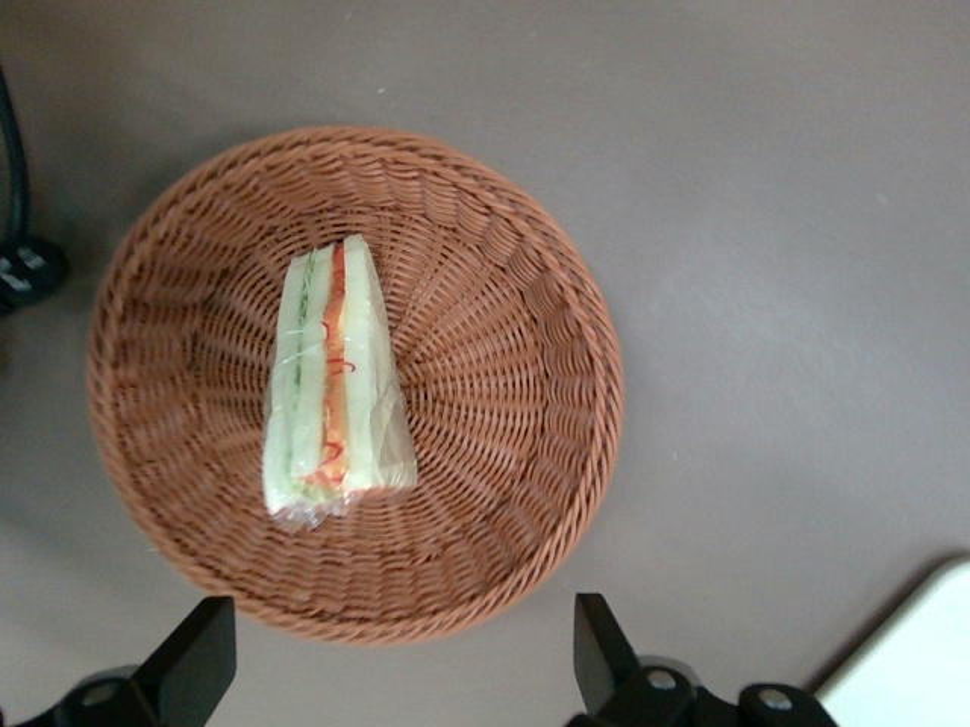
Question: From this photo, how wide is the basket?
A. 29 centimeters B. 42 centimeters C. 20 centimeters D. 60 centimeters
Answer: A.

